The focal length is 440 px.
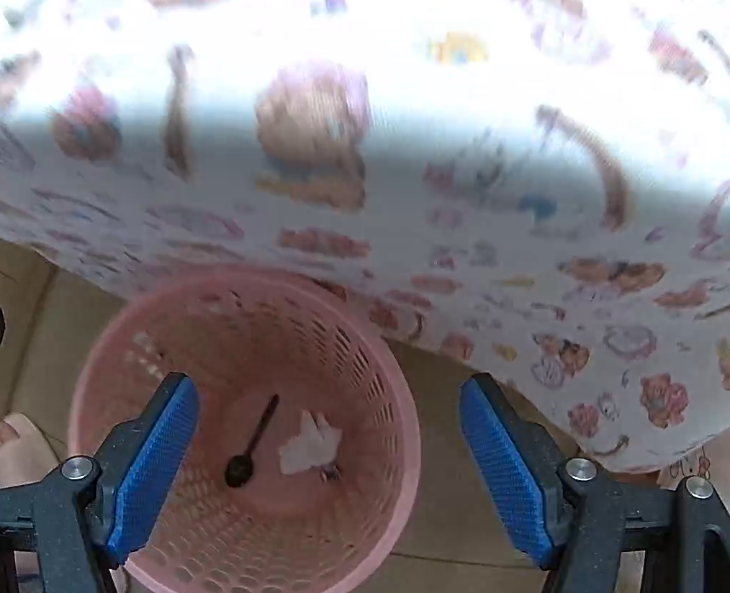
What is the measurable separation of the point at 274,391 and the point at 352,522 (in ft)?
0.640

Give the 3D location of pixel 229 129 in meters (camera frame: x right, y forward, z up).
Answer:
(-0.028, 0.085, 0.035)

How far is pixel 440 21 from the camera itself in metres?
0.093

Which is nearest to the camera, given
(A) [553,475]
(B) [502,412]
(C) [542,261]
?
(A) [553,475]

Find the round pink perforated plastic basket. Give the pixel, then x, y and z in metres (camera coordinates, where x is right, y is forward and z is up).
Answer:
[367,534], at (0.004, 0.269, -0.161)

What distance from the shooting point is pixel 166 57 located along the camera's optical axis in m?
0.089

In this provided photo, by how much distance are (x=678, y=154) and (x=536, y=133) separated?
3.9 centimetres

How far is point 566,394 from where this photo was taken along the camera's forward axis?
0.851 feet

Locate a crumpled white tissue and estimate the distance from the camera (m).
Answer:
(307,444), 0.457 m

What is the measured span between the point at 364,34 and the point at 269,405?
44.1cm

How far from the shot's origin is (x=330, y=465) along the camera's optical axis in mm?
451

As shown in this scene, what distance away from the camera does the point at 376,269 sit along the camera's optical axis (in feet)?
0.602

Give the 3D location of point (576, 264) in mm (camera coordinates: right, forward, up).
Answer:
(66, 127, 9)

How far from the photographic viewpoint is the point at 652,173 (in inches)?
3.15

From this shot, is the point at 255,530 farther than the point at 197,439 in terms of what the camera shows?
No

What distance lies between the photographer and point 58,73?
0.297ft

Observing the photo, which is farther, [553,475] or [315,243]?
[315,243]

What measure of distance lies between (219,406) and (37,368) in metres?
0.284

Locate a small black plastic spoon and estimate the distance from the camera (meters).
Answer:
(252, 444), 0.461 meters

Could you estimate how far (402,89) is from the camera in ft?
0.276
